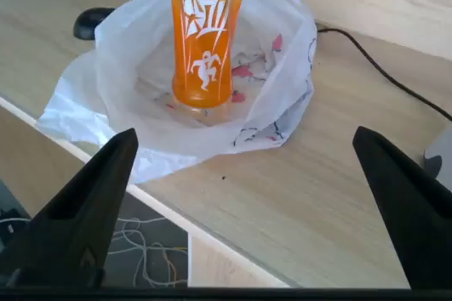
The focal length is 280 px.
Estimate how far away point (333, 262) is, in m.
0.243
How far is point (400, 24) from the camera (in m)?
0.496
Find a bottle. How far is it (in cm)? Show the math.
Pixel: (203, 46)
Edges: (174, 51), (231, 51)
Span in the image = 231 - 174 = 57 px
True span ≈ 5.5 cm
Depth = focal length × true span / span in the image = 280 × 5.5 / 57 = 27.0 cm
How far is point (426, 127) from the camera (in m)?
0.379
